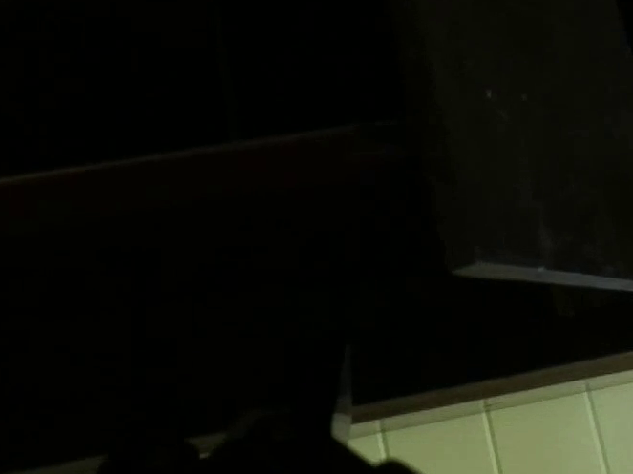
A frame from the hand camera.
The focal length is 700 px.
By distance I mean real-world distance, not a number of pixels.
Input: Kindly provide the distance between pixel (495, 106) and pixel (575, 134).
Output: about 46 millimetres
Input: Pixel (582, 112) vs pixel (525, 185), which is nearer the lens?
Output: pixel (525, 185)
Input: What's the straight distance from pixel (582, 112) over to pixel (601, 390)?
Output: about 367 millimetres
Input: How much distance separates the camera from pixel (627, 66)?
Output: about 276 millimetres
